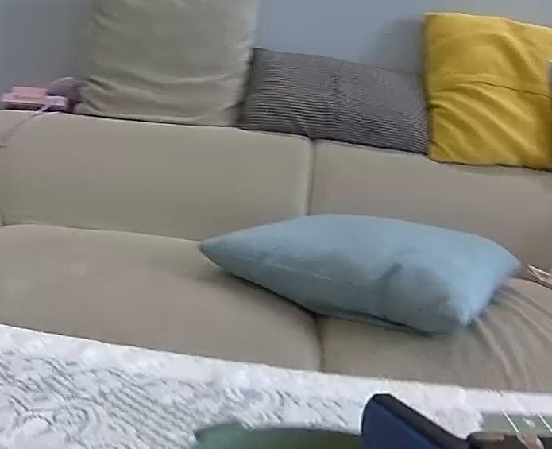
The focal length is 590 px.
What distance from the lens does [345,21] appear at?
157.1 centimetres

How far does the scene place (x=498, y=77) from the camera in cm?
146.9

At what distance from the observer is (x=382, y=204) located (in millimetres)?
1418

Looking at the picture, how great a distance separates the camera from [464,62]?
1.479 meters

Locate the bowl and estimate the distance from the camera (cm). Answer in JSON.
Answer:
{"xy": [264, 440], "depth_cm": 36.3}

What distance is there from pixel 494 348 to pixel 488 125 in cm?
79.2

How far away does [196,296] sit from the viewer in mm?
884

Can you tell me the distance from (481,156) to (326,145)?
1.326ft

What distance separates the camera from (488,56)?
147.0 cm

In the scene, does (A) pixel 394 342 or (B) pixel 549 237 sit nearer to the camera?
(A) pixel 394 342

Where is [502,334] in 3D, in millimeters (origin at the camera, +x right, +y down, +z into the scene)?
(357, 164, 869)

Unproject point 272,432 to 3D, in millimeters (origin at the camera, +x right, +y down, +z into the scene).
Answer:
(0, 132, 366)

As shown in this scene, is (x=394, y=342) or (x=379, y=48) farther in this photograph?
(x=379, y=48)

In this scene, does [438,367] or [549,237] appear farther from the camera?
[549,237]

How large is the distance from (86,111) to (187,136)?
295 mm

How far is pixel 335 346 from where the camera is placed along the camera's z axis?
0.822m

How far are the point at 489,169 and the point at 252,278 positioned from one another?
81.0cm

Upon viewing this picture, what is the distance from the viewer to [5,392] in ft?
1.683

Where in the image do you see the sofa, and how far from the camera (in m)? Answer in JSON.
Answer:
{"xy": [149, 198], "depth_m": 1.397}
